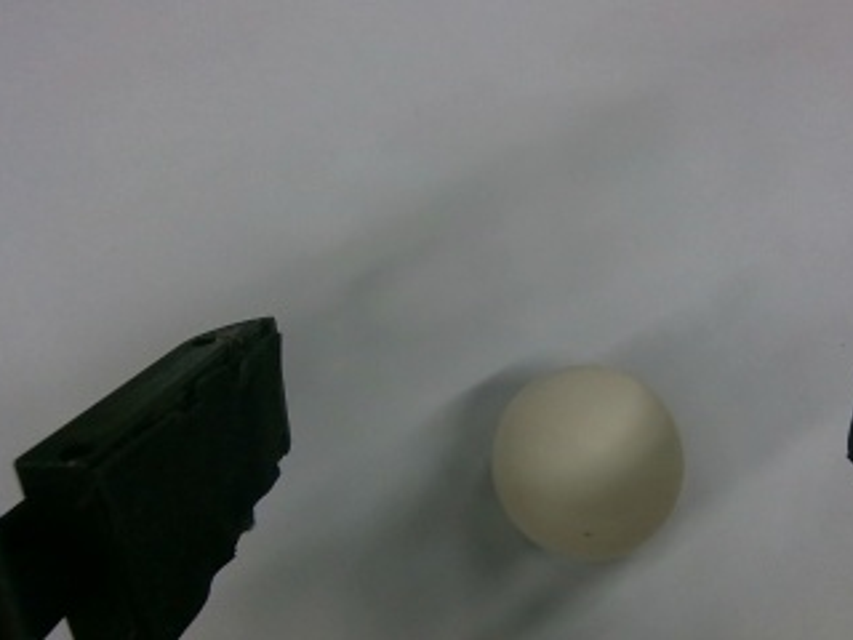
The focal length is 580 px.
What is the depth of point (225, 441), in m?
0.073
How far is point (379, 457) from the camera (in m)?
0.141
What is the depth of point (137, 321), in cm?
14.8
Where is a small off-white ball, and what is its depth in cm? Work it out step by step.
Position in the image: (587, 462)
Edge pixels: (517, 394), (655, 531)
Size in the image = √((655 − 517)² + (531 − 394)²) = 194 px
Actual size ≈ 3.7 cm
Distance from the camera = focal length × actual size / size in the image = 580 × 3.7 / 194 = 11.1 cm
